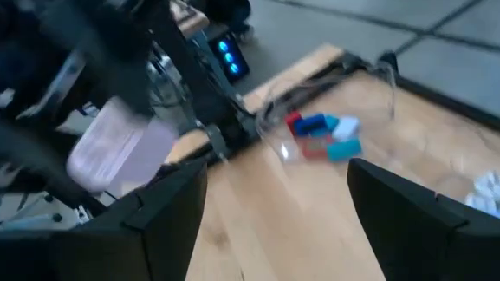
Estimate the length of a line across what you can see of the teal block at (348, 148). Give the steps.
Real size ≈ 6.4 cm
Endpoints: (328, 154), (361, 146)
Size in the image = √((361 - 328)² + (154 - 146)²) = 34 px
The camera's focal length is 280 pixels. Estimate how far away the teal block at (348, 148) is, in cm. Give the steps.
Distance = focal length × real size / size in the image = 280 × 6.4 / 34 = 52.7 cm
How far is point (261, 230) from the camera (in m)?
0.506
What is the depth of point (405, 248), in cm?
7.3
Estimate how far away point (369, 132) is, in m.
0.567
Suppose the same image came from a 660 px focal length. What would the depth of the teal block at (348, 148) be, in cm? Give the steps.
Distance = focal length × real size / size in the image = 660 × 6.4 / 34 = 124.2 cm
